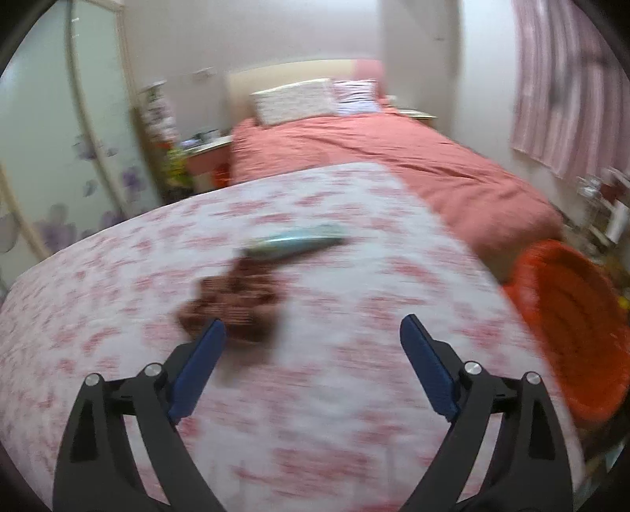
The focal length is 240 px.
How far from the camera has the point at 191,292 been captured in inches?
8.59

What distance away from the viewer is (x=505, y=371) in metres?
0.127

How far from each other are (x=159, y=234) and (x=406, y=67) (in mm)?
2771

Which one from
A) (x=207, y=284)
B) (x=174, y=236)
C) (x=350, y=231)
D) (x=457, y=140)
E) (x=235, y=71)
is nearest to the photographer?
(x=207, y=284)

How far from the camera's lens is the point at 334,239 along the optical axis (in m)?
0.249

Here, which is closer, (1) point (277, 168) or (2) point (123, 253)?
(2) point (123, 253)

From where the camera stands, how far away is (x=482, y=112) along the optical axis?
1.852 m

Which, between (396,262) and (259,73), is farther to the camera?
(259,73)

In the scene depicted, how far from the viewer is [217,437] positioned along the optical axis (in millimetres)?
120

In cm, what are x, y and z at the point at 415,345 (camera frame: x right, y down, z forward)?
(4.3, 3.7, 9.1)

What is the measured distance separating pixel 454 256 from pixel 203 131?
2265 millimetres

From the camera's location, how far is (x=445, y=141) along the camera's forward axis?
49.23 inches

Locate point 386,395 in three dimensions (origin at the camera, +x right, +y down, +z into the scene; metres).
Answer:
(0.048, 0.091, 0.137)

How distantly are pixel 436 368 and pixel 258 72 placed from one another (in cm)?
224.6

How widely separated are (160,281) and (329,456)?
0.781 ft

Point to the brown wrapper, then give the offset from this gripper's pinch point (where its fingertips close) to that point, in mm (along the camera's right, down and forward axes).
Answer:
(232, 307), offset (-56, 0, 28)

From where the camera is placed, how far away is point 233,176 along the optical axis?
3.900 feet

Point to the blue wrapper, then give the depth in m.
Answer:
(291,242), 0.236 m

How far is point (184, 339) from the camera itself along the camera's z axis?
0.179 metres
